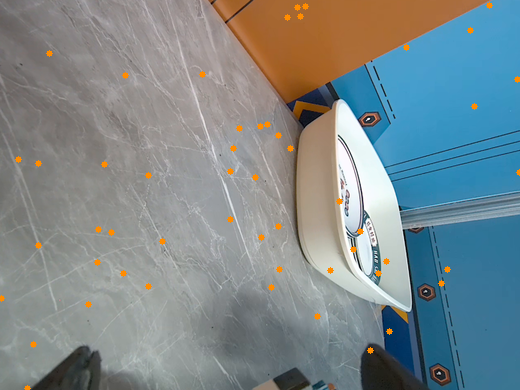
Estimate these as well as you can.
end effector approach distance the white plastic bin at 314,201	343 millimetres
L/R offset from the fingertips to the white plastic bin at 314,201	right 144 millimetres
